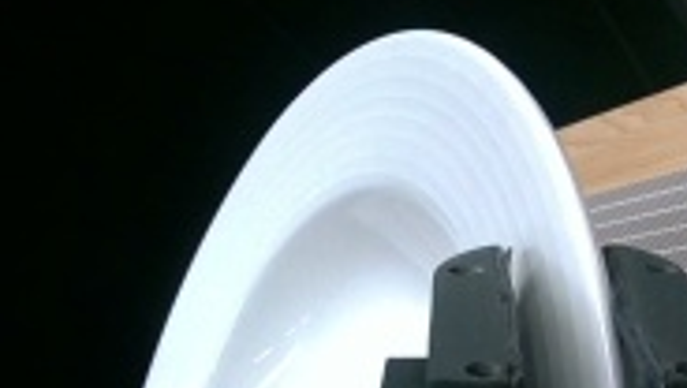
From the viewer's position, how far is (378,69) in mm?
175

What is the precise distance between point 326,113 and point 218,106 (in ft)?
3.918

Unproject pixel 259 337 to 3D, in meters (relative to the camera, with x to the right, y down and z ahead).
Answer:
(-0.021, 0.037, 0.215)

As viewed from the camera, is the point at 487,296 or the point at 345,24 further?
the point at 345,24

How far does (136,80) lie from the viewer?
129.6cm

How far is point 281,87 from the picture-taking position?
142.1 centimetres

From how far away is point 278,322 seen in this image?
0.211 meters

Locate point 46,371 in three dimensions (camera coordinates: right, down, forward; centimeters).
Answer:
(-40.6, 24.9, 119.4)

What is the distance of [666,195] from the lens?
1.162ft

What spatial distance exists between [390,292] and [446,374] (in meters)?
0.107

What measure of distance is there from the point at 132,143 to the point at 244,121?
186 millimetres

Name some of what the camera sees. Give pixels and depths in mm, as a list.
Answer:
- plate [334, 270]: 194 mm

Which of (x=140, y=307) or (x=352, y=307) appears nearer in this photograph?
(x=352, y=307)

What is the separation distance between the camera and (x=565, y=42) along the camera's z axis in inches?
55.73

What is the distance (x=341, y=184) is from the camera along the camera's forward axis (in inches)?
7.21

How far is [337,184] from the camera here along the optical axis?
184 millimetres

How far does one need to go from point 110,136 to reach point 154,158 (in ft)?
0.232

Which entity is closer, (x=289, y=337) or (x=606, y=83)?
(x=289, y=337)
